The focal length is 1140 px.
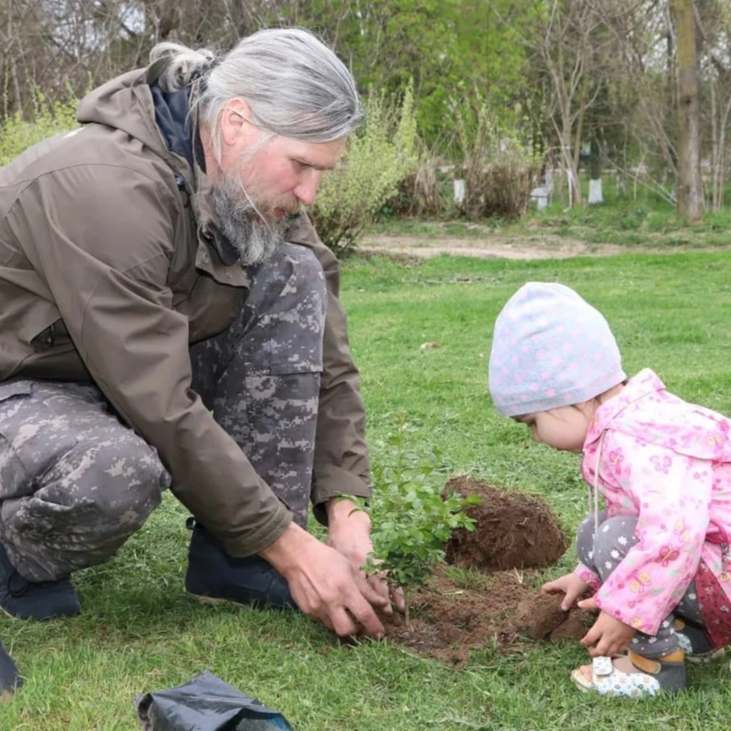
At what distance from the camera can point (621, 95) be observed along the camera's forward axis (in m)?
24.2

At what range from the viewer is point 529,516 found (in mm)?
3388

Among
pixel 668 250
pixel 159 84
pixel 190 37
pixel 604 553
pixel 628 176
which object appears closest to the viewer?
pixel 604 553

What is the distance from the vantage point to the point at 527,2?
2356cm

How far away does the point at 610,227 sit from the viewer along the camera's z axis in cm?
1727

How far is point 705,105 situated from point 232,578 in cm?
2157

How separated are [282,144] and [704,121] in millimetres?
21777

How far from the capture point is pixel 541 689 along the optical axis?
8.43 ft

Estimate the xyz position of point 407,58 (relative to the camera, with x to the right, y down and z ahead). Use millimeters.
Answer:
(872, -6308, 23458)

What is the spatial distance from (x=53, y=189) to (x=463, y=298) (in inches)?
288

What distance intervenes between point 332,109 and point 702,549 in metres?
1.36

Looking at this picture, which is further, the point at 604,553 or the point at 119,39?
the point at 119,39

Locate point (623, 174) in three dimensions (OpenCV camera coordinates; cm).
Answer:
(565, -419, 2500)

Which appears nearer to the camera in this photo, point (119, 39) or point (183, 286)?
point (183, 286)

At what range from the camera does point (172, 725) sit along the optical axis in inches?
88.0

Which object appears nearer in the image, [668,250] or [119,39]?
[668,250]

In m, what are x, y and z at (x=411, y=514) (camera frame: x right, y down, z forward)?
(0.12, 0.37, 2.85)

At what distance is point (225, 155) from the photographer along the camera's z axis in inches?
113

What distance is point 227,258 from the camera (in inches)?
117

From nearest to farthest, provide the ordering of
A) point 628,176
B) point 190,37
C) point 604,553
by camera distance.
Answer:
point 604,553, point 190,37, point 628,176

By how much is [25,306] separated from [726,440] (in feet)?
5.49

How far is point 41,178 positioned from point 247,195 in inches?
19.6

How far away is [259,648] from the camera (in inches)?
111
